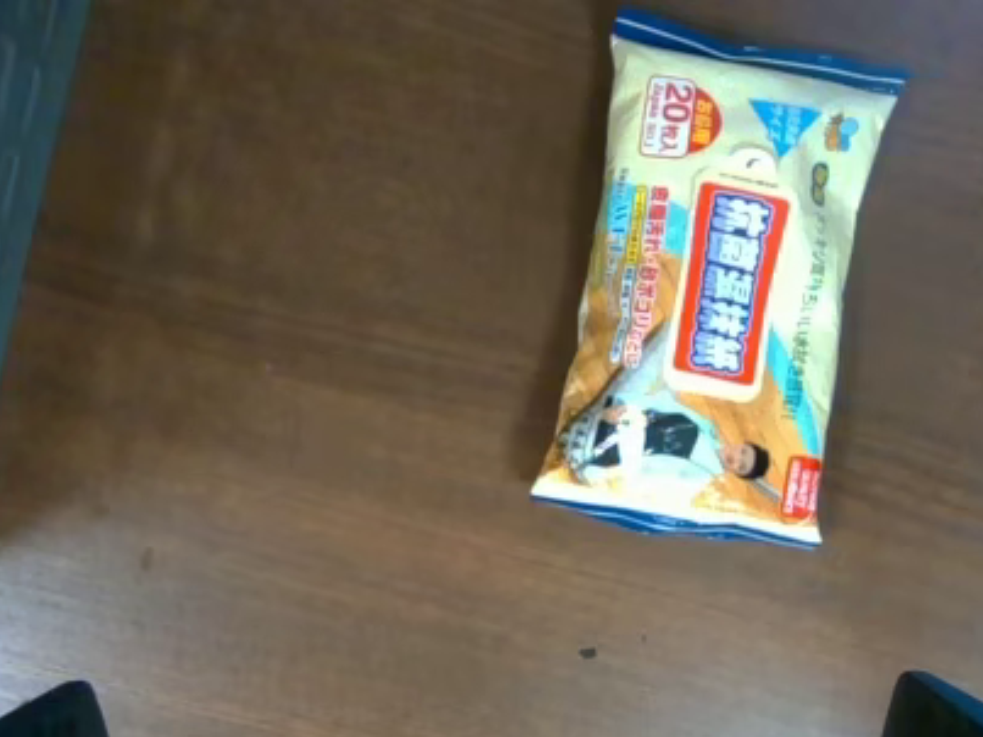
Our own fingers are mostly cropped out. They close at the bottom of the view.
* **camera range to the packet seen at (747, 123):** 35.2 centimetres
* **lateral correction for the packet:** right
